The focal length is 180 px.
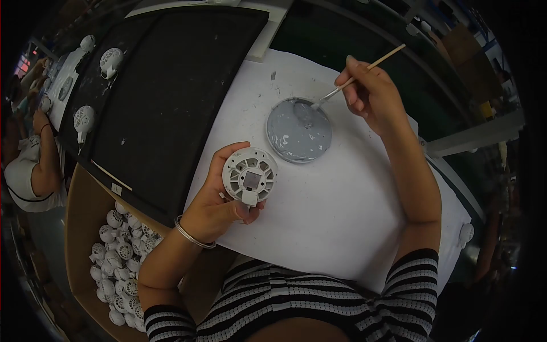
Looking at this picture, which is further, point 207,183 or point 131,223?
point 131,223

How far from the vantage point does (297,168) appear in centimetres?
25.9

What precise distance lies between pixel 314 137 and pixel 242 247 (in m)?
0.20

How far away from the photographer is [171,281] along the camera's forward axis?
0.21 metres

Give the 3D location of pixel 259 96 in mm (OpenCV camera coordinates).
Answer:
(-6, -121, 263)

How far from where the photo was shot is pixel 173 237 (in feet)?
0.67

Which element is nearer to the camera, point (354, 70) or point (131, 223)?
point (354, 70)

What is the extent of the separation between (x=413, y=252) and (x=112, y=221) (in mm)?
774

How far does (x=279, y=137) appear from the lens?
0.24 m

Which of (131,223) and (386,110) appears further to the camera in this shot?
(131,223)

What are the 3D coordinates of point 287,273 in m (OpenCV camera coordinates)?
(0.047, 0.199, 0.302)

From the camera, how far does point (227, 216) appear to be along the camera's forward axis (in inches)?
7.26

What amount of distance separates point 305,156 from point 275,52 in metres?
0.20

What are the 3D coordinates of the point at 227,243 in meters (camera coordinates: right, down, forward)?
(-0.053, 0.108, 0.244)

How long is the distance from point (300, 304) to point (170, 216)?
0.22 metres

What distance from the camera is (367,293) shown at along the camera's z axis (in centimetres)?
26.3

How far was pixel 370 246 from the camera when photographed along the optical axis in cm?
24.6

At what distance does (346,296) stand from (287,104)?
290 millimetres

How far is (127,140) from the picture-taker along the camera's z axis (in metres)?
0.24

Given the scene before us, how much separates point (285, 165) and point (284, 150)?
0.086ft

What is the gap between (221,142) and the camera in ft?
0.84
